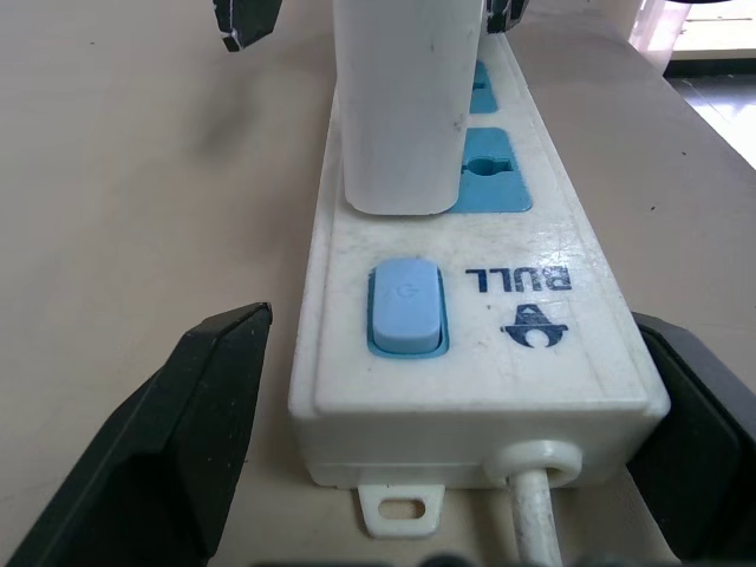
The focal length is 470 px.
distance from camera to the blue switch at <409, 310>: 7.7 centimeters.
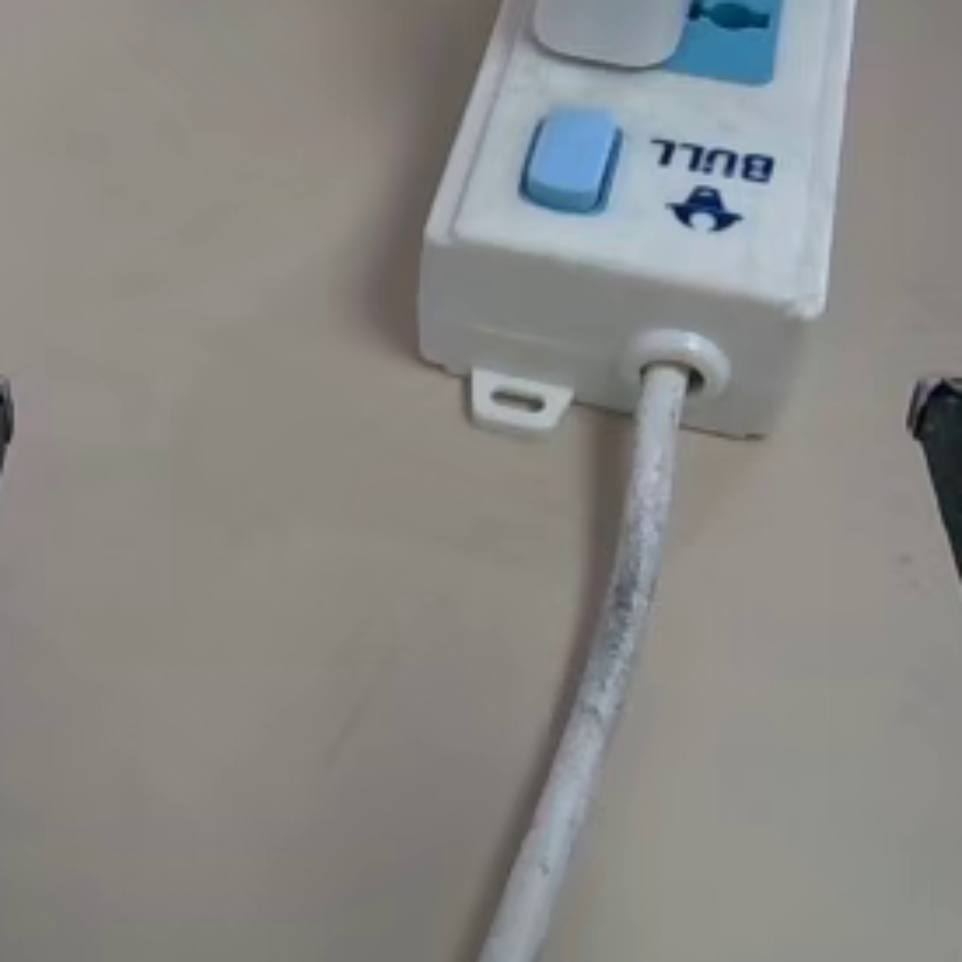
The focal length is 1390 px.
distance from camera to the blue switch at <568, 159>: 20.3 centimeters.
